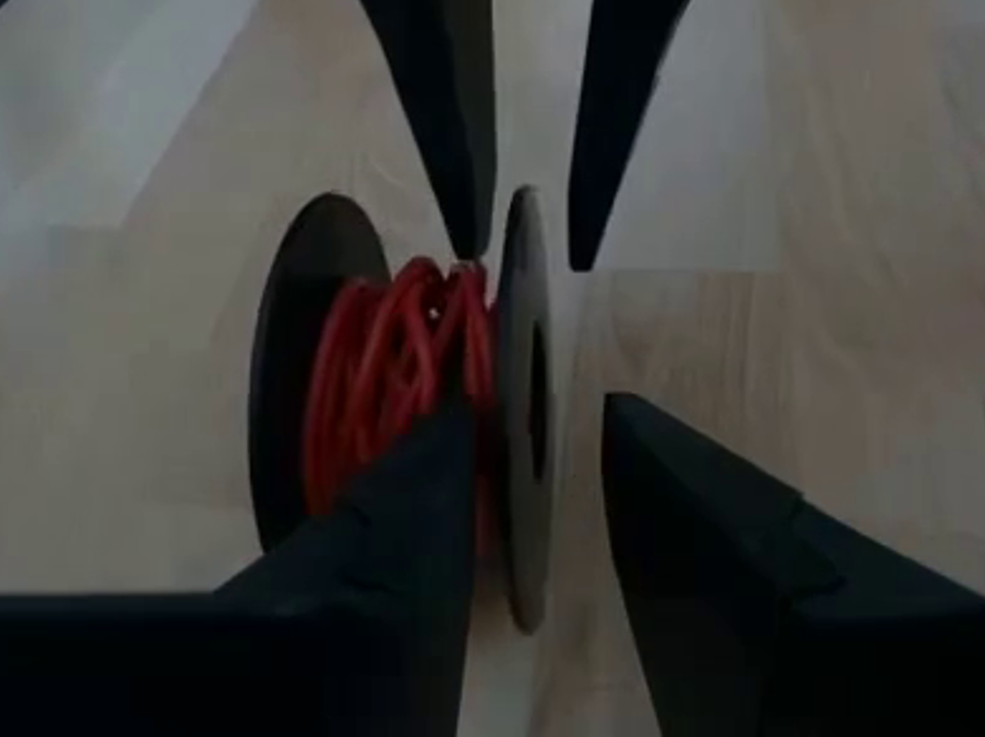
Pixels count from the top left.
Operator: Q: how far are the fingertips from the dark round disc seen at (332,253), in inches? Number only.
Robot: 1.7
